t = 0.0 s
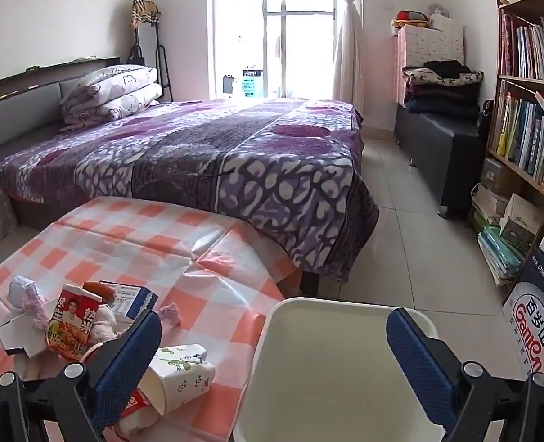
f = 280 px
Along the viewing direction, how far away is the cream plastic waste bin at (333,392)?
Depth: 16.6in.
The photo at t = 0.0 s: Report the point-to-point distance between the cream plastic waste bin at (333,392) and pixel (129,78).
About 84.6in.
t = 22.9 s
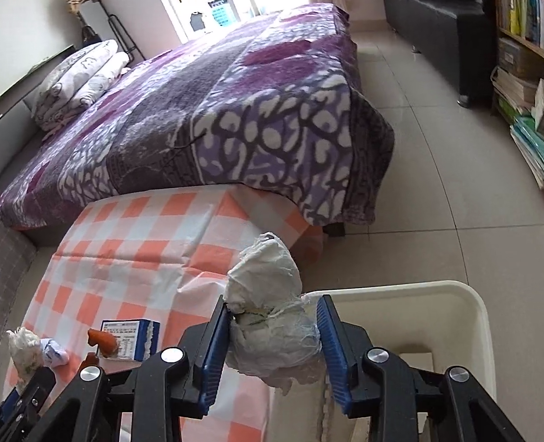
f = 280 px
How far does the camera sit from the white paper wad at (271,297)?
The depth is 4.3in.
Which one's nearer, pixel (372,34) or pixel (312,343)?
Pixel (312,343) is nearer.
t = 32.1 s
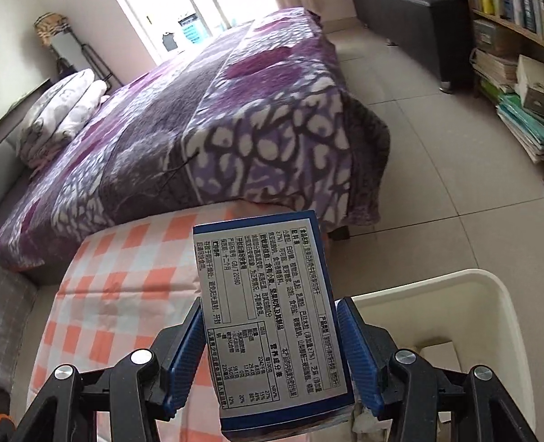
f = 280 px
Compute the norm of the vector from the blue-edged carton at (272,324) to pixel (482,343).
It's about 12.6in.
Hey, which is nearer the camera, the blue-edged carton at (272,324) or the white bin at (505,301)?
The blue-edged carton is in front.
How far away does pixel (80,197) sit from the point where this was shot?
23.4in, roughly.
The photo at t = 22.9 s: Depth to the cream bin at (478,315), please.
8.5in.
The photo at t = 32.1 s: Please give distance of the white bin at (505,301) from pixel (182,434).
It comes to 15.1in.
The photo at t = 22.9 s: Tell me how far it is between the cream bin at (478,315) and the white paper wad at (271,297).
9.7in or so.
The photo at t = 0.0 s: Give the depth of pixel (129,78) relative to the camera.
About 64.3in from the camera.
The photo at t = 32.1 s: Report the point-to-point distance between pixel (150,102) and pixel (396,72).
Roughly 42.7in.
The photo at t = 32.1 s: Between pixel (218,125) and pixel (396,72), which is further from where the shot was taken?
Pixel (396,72) is further away.
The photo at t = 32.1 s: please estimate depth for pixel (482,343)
About 9.7in from the camera.
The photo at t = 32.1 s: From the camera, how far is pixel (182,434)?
Depth: 9.3in.
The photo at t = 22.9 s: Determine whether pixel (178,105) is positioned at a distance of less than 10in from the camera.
No
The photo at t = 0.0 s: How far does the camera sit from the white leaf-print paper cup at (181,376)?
It's roughly 8.2in from the lens.
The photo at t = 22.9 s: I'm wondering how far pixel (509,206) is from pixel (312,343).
Roughly 29.8in in a straight line.
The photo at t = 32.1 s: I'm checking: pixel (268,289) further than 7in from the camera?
No
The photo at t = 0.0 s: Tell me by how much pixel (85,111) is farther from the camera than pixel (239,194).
It's 36.3in deeper.
